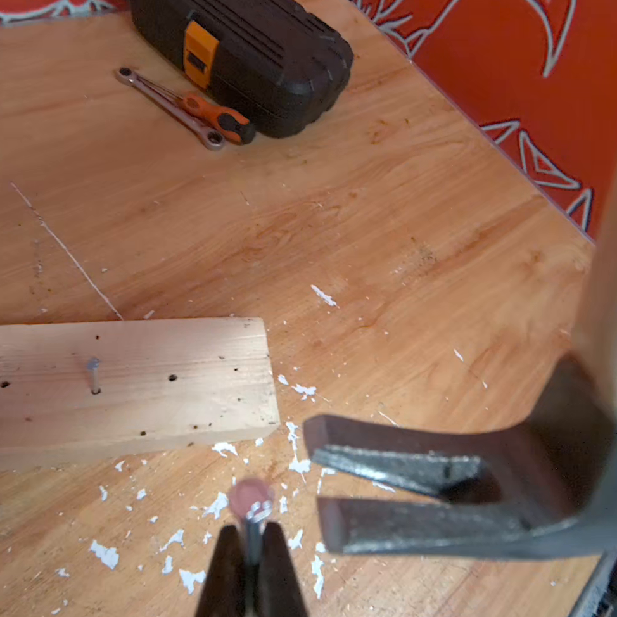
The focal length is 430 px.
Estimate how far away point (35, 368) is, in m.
0.268
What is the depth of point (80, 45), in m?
0.480
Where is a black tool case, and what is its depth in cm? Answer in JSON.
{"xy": [231, 30], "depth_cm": 44.8}
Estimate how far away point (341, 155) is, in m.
0.507
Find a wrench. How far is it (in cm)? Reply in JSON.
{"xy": [126, 75], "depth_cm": 47.1}
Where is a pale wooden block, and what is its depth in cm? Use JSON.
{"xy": [185, 374], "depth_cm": 29.2}
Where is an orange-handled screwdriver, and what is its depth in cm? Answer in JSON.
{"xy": [223, 118], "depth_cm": 45.2}
